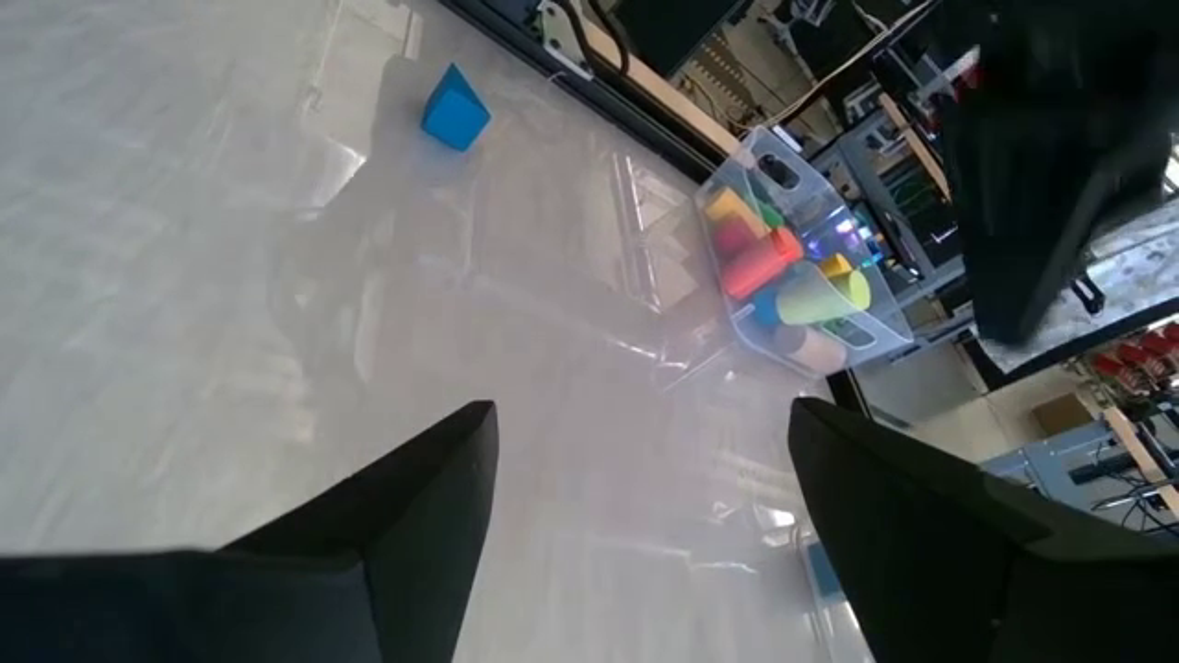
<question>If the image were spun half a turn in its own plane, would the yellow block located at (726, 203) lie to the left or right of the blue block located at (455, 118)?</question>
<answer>Left</answer>
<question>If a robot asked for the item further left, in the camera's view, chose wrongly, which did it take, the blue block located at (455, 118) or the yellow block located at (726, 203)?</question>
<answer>The yellow block</answer>
